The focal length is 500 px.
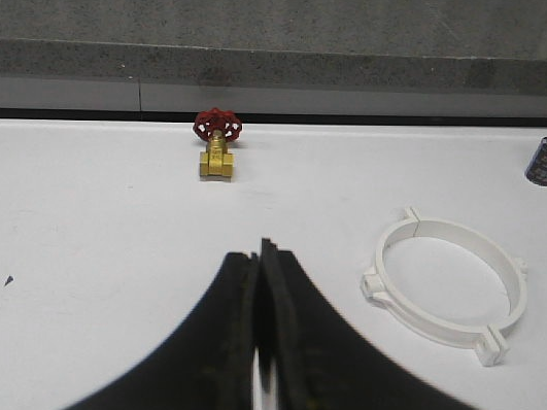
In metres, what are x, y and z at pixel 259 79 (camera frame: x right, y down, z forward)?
(-0.016, -0.139, 0.554)

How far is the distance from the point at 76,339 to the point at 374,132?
0.399 m

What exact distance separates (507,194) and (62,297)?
17.29 inches

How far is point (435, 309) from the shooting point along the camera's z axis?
42.5 centimetres

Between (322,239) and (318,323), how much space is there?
15.09 inches

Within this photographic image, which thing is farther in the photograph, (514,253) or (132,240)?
(514,253)

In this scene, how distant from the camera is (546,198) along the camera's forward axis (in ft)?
1.765

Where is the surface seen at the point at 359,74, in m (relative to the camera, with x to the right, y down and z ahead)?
(0.095, -0.145, 0.559)

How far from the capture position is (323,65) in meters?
0.547

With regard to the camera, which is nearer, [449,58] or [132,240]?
[132,240]

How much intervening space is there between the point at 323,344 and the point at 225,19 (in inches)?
21.93

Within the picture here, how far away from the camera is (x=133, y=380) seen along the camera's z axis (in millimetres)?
68

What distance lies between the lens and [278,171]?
53.4cm

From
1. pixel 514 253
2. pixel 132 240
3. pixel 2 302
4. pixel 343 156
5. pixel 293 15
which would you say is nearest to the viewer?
pixel 2 302

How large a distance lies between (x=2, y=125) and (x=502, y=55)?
559mm

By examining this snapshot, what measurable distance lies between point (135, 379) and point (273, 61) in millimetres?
504

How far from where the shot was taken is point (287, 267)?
0.115 meters

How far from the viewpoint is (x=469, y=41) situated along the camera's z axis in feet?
1.916

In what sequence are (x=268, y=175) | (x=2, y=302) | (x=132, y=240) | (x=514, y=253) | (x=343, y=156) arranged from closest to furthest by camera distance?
1. (x=2, y=302)
2. (x=132, y=240)
3. (x=514, y=253)
4. (x=268, y=175)
5. (x=343, y=156)

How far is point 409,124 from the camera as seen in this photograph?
2.057ft

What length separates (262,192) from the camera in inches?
19.97

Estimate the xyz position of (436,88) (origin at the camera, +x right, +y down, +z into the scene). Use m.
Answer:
(0.187, -0.135, 0.583)

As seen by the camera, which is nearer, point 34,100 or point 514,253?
point 514,253
